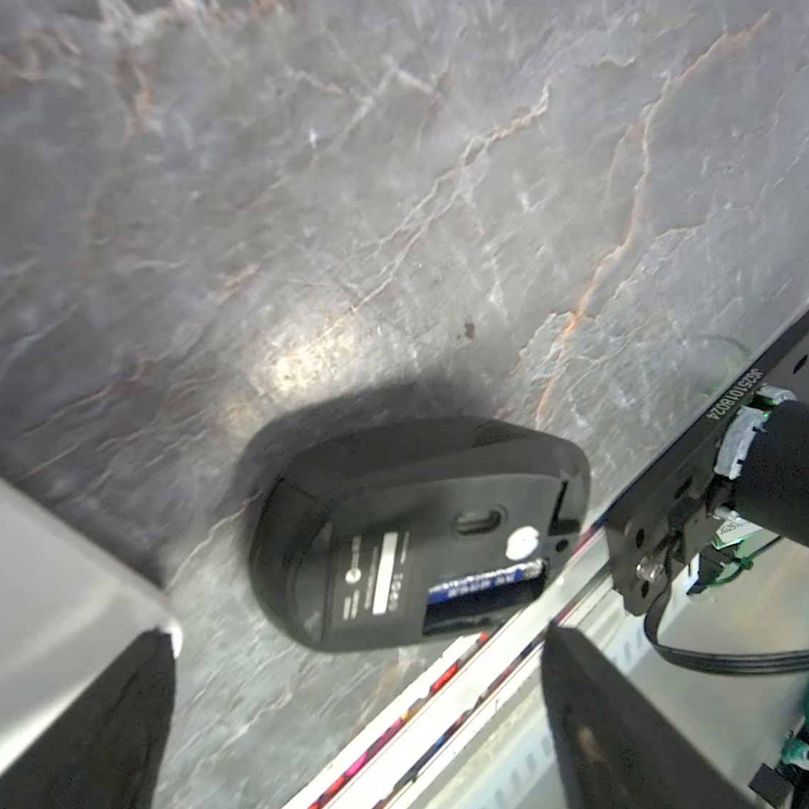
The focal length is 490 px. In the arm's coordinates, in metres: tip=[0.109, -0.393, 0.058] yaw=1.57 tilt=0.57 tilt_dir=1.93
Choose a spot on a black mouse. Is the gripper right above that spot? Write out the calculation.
Black mouse: pixel (415, 535)
Spot straight below the gripper: (306, 600)
Gap right in the image ≈ 0.026 m
Gap up in the image ≈ 0.011 m
Image right, in the arm's axes = (cos(yaw), sin(yaw)) = (cos(1.57), sin(1.57)) = (0.001, 1.000)
Image up, in the arm's axes = (-sin(yaw), cos(yaw)) = (-1.000, 0.001)
Move = gap right * image right + gap up * image up = 0.026 * (0.001, 1.000) + 0.011 * (-1.000, 0.001) = (-0.011, 0.026) m
Target = tip + move = (0.109, -0.393) + (-0.011, 0.026) = (0.098, -0.367) m
Distance to move = sqrt((-0.011)^2 + 0.026^2) = 0.028 m
Lined up (within 0.02 m)? 0.028 >= 0.02, so no
